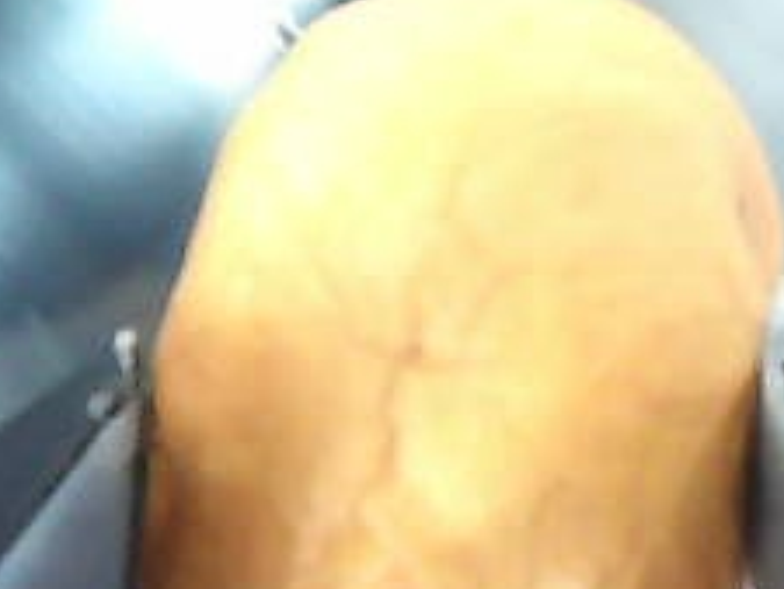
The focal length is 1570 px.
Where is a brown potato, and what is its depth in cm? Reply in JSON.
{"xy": [465, 332], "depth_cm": 11.1}
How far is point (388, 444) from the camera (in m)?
0.109
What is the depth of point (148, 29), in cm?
40.1
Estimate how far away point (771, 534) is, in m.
0.123
